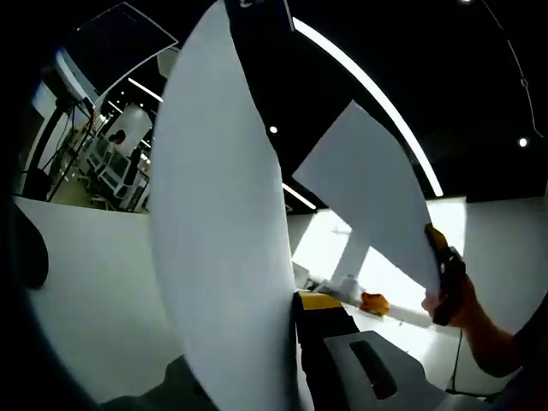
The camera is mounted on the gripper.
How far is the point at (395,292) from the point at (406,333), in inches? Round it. 71
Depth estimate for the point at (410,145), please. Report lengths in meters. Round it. 1.62
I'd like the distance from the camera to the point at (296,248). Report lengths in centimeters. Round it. 503
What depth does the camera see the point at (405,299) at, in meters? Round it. 1.90
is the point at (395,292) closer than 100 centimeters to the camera no
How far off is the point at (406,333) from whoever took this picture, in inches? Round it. 26
